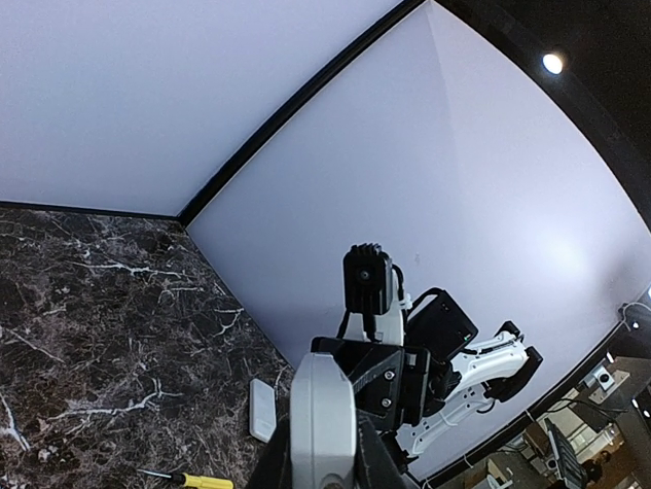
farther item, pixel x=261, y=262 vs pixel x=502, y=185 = Pixel x=261, y=262.
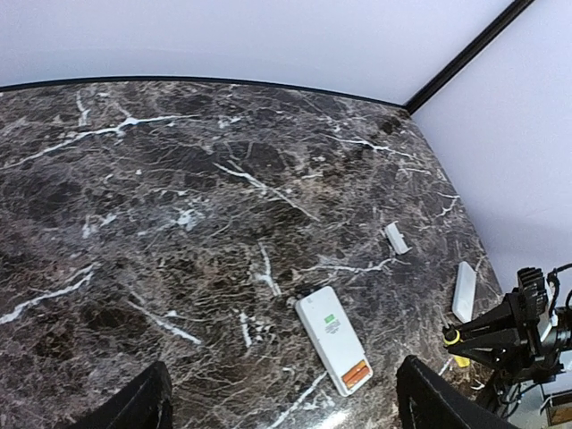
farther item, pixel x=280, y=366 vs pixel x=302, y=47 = Pixel x=302, y=47.
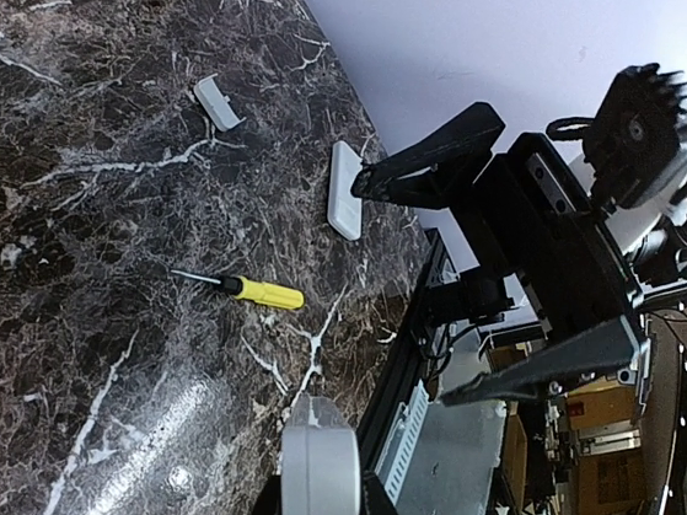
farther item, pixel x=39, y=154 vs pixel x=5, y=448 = Pixel x=39, y=154.
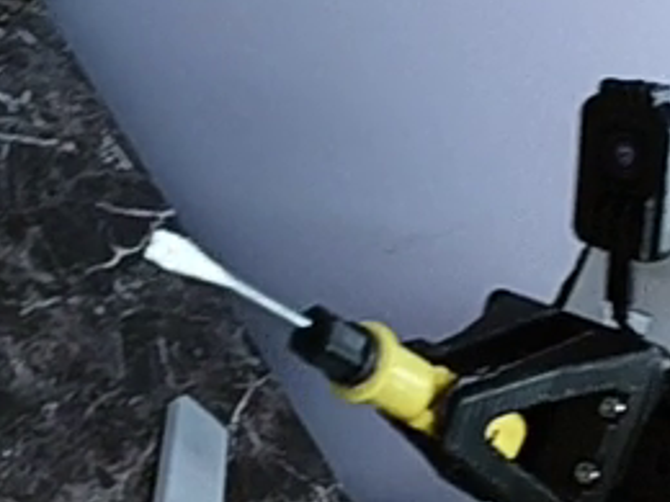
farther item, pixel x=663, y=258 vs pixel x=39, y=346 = Pixel x=39, y=346.
